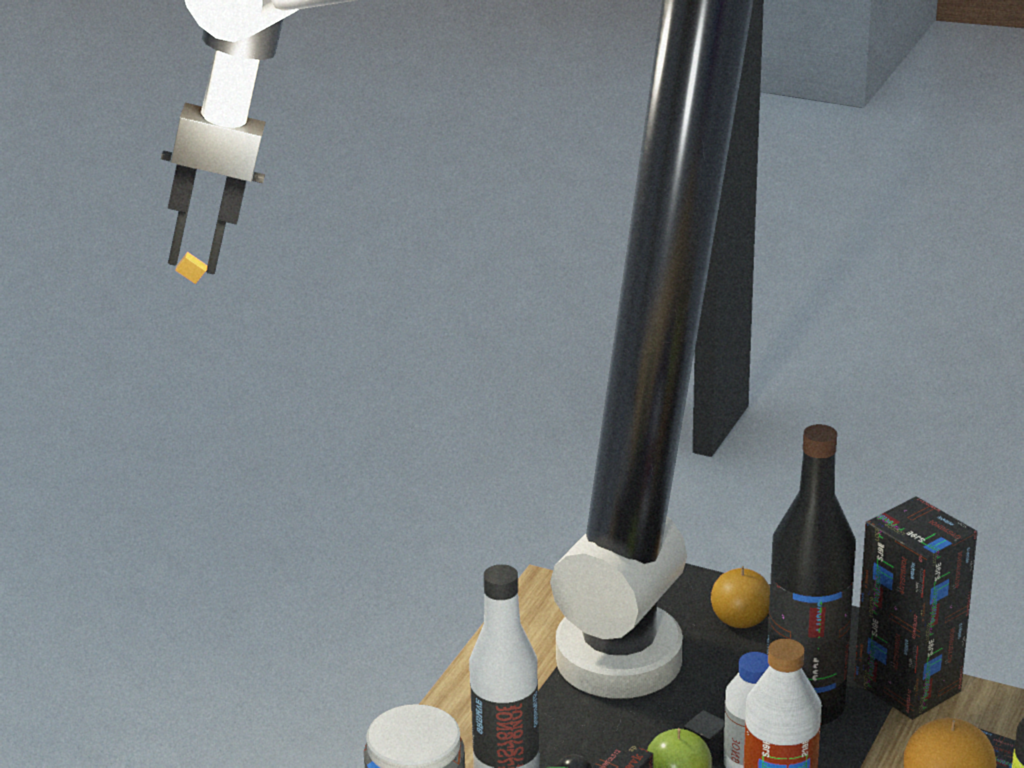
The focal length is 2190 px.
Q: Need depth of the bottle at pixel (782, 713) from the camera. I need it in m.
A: Looks like 1.85 metres.
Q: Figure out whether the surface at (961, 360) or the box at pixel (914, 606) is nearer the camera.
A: The box at pixel (914, 606) is nearer the lens.
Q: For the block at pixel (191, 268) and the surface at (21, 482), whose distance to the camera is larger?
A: That would be the surface at (21, 482).
